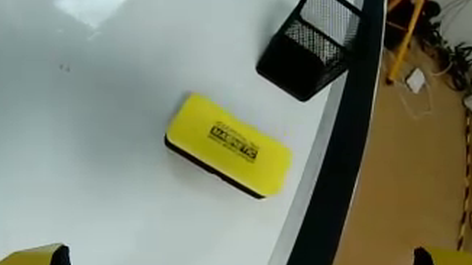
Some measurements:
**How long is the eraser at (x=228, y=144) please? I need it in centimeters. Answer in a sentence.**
The estimate for the length of the eraser at (x=228, y=144) is 11.3 centimeters.

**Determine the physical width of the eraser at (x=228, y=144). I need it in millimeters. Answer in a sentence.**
For the eraser at (x=228, y=144), the width is 51 millimeters.

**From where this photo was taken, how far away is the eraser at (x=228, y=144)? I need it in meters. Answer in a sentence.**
The distance from the camera to the eraser at (x=228, y=144) is 0.264 meters.

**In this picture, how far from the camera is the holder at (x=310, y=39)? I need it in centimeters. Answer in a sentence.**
The holder at (x=310, y=39) lies at roughly 26.8 centimeters from the camera.

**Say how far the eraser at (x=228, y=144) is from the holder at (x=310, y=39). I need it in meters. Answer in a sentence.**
The estimated distance from the holder at (x=310, y=39) to the eraser at (x=228, y=144) is 0.120 meters.

